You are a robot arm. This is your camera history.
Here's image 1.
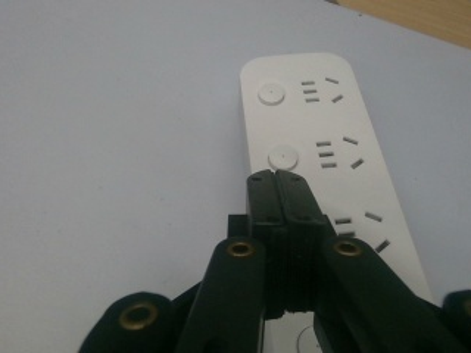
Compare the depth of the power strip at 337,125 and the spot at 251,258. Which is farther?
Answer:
I think the power strip at 337,125.
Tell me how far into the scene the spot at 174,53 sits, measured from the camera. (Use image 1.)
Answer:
It's about 24.1 cm away.
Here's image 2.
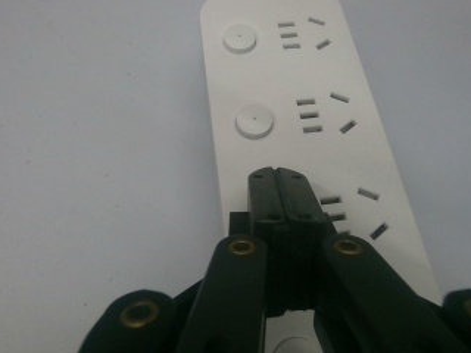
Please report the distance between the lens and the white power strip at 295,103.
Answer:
It's 12.8 cm away.
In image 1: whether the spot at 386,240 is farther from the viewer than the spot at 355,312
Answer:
yep
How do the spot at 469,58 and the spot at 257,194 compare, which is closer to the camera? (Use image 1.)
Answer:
The spot at 257,194 is closest.
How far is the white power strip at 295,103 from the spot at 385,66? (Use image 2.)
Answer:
Estimated: 8.4 cm.
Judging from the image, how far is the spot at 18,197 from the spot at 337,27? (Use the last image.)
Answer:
I get 16.3 cm.
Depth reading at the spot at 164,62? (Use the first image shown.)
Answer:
Its depth is about 23.7 cm.
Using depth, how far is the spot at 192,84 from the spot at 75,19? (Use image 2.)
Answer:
8.2 cm or so.
